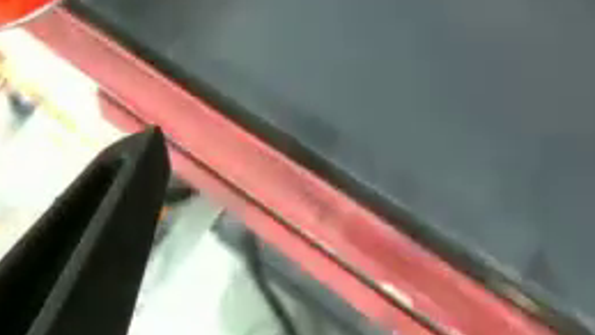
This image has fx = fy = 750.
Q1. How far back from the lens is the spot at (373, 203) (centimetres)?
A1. 34.7 centimeters

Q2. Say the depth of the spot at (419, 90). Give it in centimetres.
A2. 35.8 centimeters

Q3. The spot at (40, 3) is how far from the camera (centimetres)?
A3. 36.9 centimeters

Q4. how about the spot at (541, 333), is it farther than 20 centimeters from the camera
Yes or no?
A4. yes

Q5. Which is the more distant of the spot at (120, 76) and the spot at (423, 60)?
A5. the spot at (120, 76)

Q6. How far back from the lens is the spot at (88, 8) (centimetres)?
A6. 46.2 centimeters

